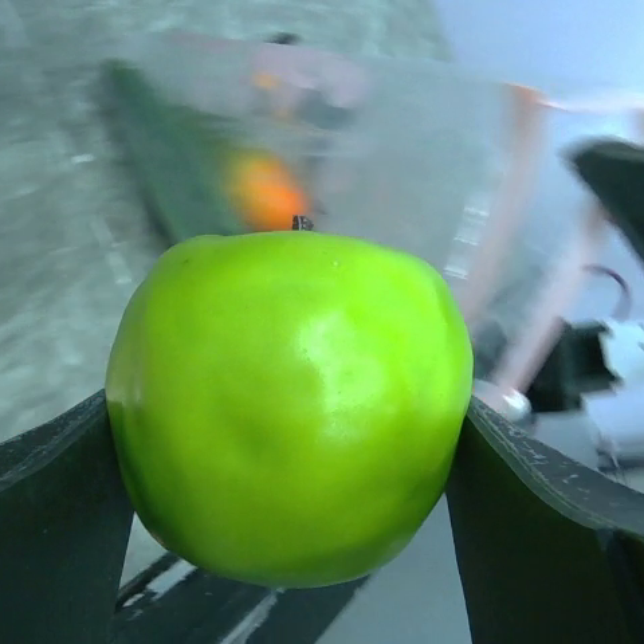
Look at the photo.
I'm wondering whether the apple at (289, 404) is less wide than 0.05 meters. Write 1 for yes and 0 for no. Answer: 0
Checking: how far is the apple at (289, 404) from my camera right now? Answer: 96 millimeters
